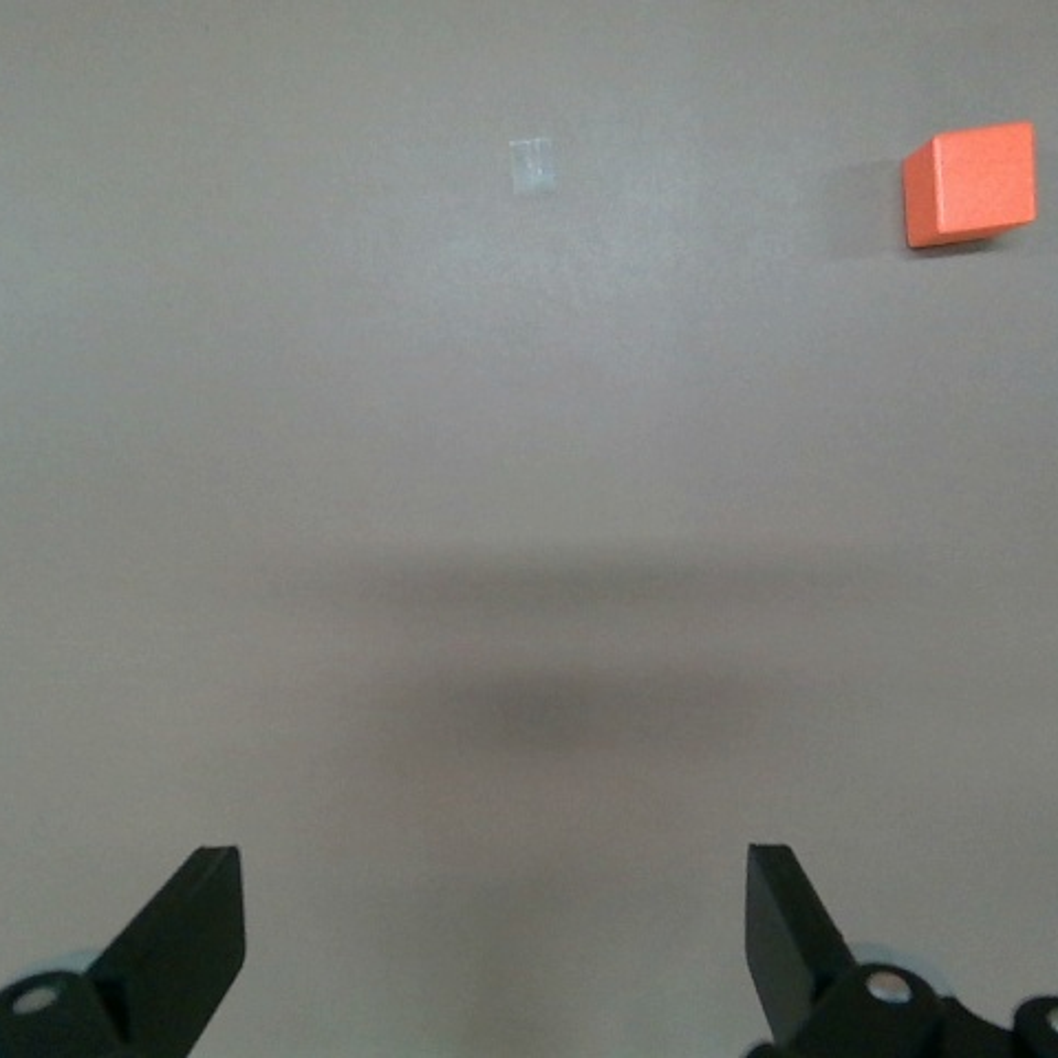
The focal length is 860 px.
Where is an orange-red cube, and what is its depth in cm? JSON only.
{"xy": [968, 186], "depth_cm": 44.5}
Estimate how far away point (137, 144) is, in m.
0.503
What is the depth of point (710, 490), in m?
0.520
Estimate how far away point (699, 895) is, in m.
0.567
